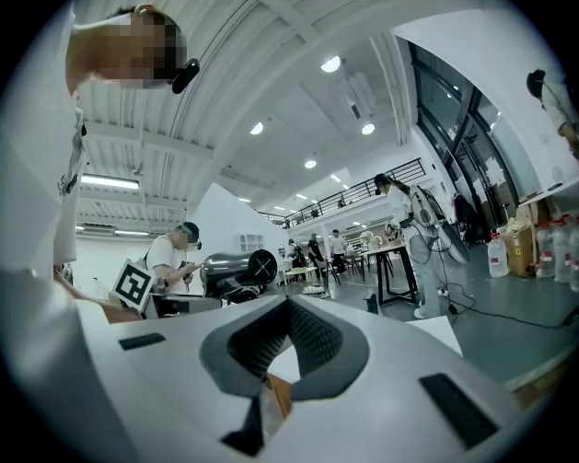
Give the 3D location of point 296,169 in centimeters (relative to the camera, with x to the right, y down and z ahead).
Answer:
(41.9, -352.8, 741.8)

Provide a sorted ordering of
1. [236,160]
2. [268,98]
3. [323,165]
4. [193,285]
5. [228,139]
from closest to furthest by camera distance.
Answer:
1. [268,98]
2. [228,139]
3. [193,285]
4. [236,160]
5. [323,165]

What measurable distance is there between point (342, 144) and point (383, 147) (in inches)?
80.44

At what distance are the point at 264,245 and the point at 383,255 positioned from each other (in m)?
3.740

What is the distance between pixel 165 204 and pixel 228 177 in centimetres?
496.0

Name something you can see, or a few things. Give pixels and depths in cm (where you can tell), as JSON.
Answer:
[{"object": "sink counter", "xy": [450, 331]}, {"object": "hair dryer", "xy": [238, 271], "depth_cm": 21.0}]

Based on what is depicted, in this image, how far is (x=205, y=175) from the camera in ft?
6.461

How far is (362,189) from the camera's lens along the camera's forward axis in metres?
6.208

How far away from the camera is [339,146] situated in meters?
6.223

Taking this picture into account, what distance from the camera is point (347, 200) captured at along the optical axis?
273.21 inches

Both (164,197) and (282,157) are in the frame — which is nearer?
(164,197)

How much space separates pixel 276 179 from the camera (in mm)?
8023

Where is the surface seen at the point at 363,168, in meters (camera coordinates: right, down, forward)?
(3.745, -3.152, 6.087)

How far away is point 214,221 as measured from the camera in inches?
136.35

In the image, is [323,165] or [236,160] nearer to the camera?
[236,160]

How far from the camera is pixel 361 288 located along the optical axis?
2.493 meters

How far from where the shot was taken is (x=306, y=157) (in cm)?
669.4

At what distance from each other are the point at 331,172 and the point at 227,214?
19.784ft
